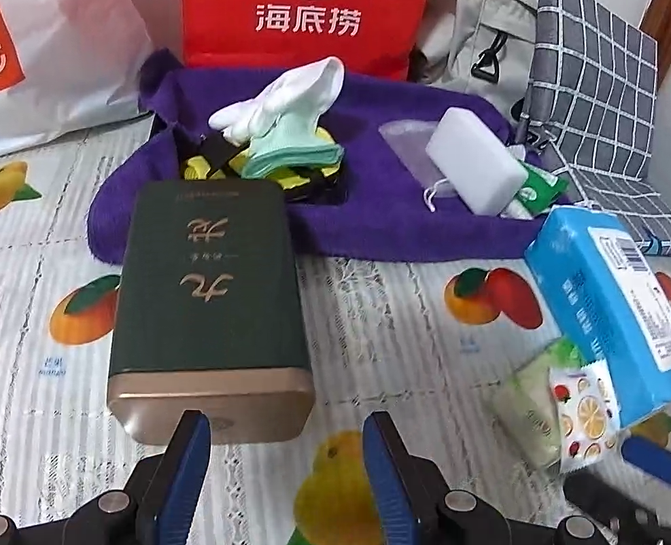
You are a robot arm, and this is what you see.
depth of the purple towel at pixel (401, 223):
25.7 cm.
nearest pick (the grey checked cushion at pixel (598, 74), the white sponge block at pixel (476, 159)):
The white sponge block.
sensor-to-white glove at pixel (285, 94) distance:
26.5 cm.
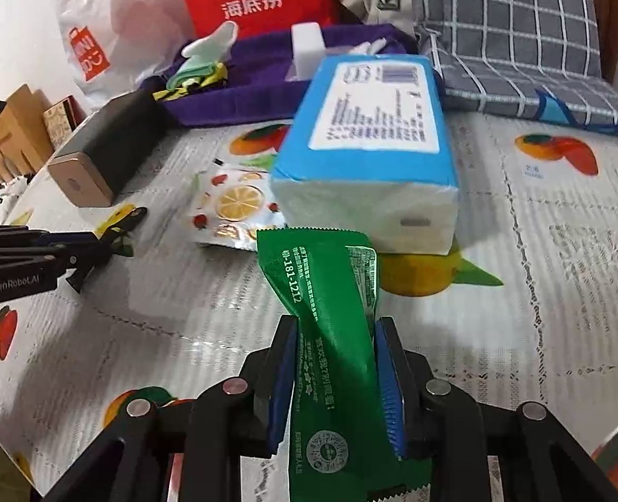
depth of the green packet at pixel (330, 347):
10.8 cm.
nearest pick (the point at (154, 112), the point at (426, 93)):
The point at (426, 93).
sensor-to-point at (197, 19) distance:
40.0 cm.
